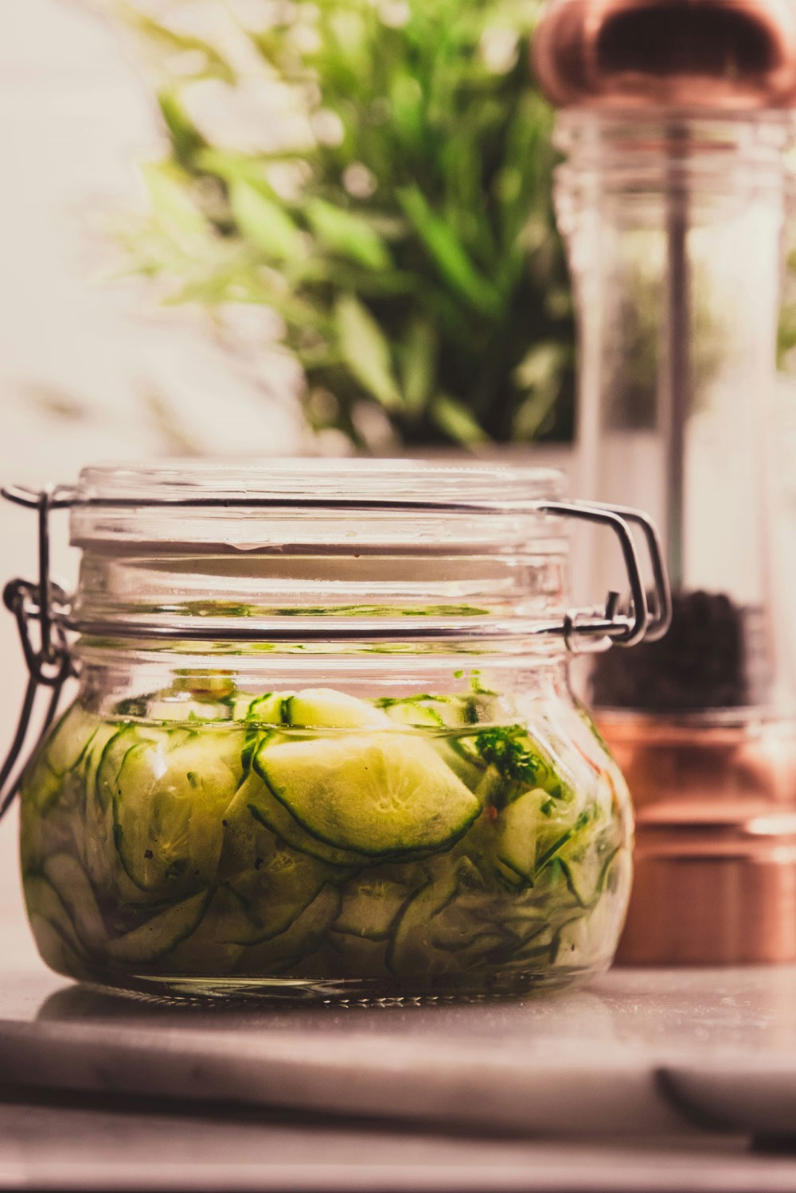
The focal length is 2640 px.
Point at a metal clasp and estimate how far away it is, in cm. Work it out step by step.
Pixel: (637, 603)
Edge pixels: (612, 506), (626, 646)
Size in the image = √((626 − 612)² + (646 − 506)²) = 141 px
True size ≈ 2.9 cm
Depth = focal length × true size ÷ size in the image = 2640 × 2.9 ÷ 141 = 54.3 cm
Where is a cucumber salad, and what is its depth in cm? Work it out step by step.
Pixel: (327, 841)
Edge pixels: (21, 841), (628, 846)
Size in the image = √((628 − 21)² + (846 − 841)²) = 607 px
True size ≈ 11.5 cm
Depth = focal length × true size ÷ size in the image = 2640 × 11.5 ÷ 607 = 50.0 cm
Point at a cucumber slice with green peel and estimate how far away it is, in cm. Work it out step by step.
Pixel: (370, 791)
Edge pixels: (255, 765), (477, 813)
Size in the image = √((477 − 255)² + (813 − 765)²) = 227 px
True size ≈ 4.2 cm
Depth = focal length × true size ÷ size in the image = 2640 × 4.2 ÷ 227 = 48.8 cm
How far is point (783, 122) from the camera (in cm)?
59.9
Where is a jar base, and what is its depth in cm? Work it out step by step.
Pixel: (341, 987)
Edge pixels: (87, 983), (602, 973)
Size in the image = √((602 − 87)² + (983 − 973)²) = 515 px
True size ≈ 9.9 cm
Depth = focal length × true size ÷ size in the image = 2640 × 9.9 ÷ 515 = 50.7 cm
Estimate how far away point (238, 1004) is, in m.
0.51
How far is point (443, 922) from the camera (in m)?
0.50
